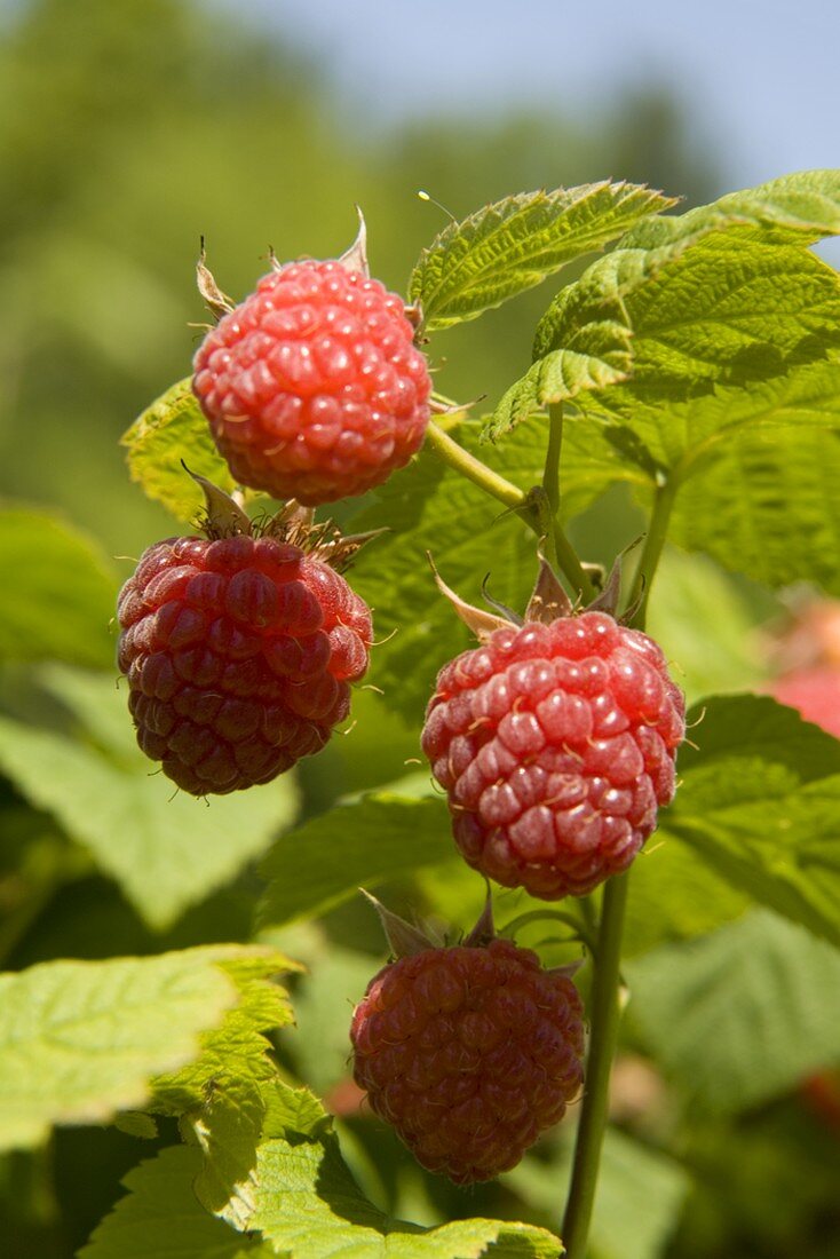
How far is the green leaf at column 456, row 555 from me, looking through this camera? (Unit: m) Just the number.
0.19
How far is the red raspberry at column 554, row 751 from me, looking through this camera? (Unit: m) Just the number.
0.16
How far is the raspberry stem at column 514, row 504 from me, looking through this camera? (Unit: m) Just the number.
0.17
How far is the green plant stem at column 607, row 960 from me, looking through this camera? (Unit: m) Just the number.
0.18
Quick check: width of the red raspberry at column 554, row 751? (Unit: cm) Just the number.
2
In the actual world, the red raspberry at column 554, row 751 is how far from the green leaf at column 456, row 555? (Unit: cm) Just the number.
4
